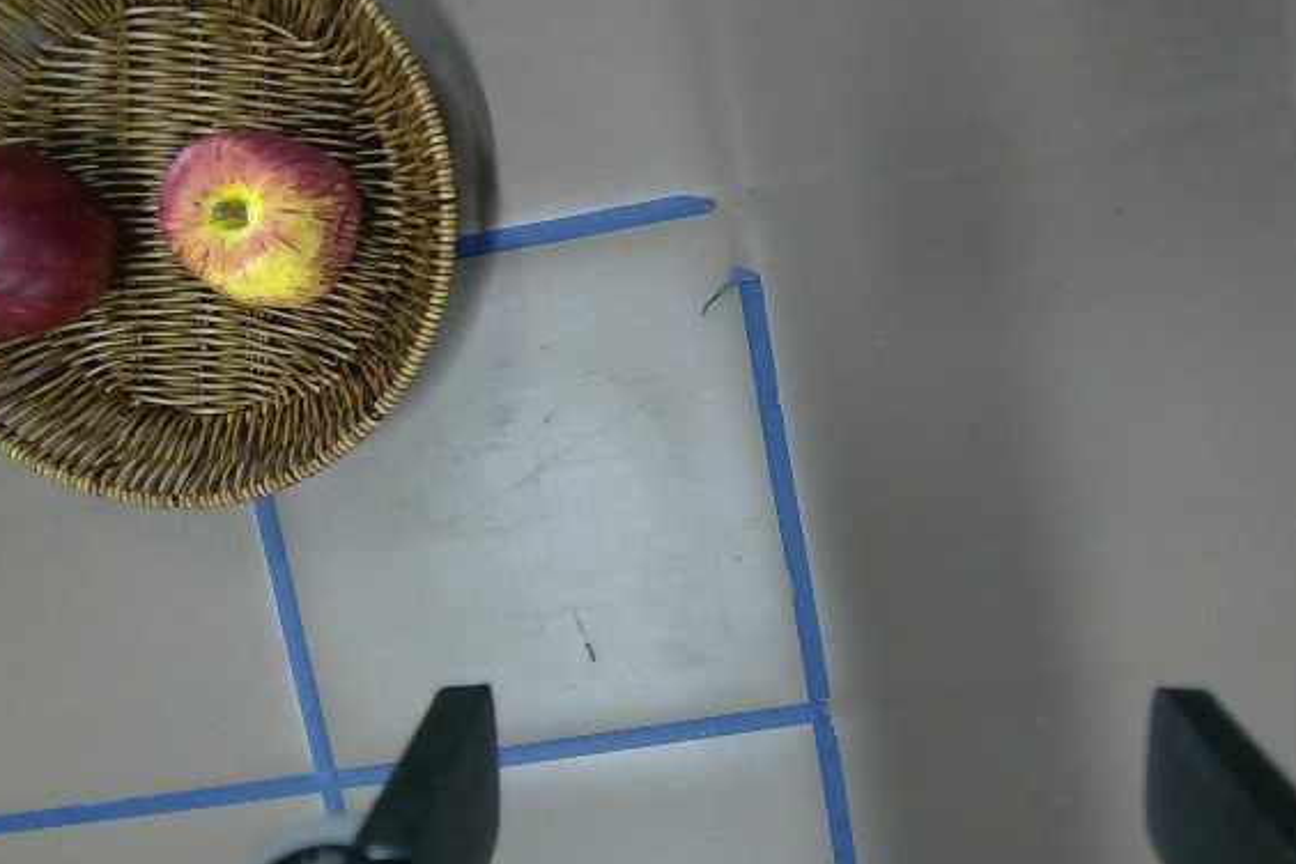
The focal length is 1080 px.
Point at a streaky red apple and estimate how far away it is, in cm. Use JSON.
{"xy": [44, 235], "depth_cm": 41.0}
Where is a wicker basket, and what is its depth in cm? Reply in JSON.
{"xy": [145, 21], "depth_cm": 44.9}
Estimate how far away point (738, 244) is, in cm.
45.8
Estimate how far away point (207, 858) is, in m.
0.510
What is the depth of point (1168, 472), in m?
0.464
